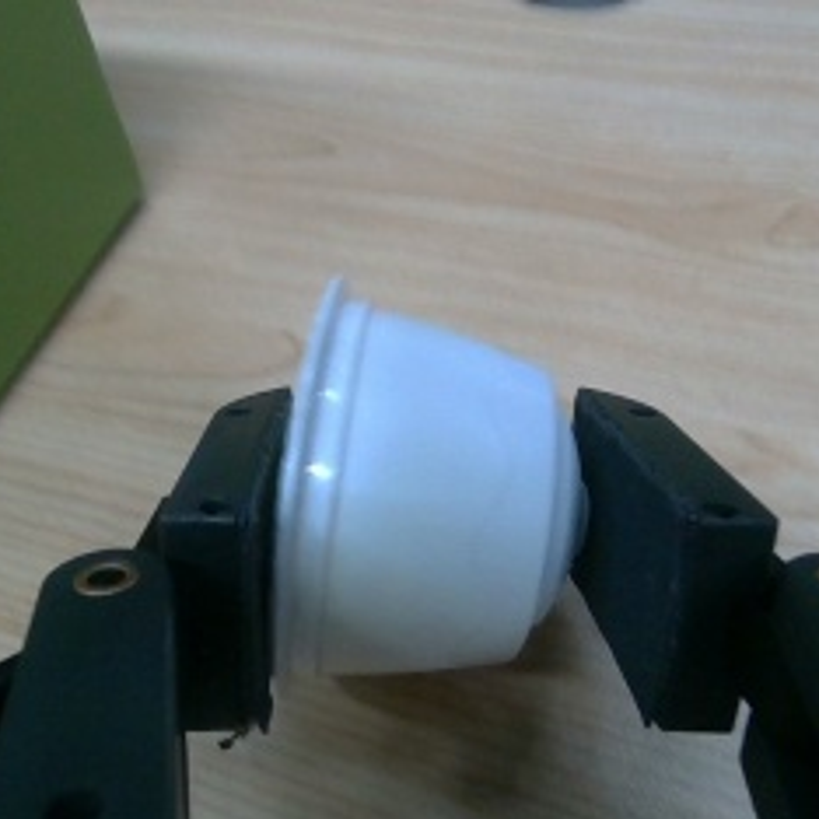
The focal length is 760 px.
From the image, the width of the white capsule is estimated at 0.034 metres.
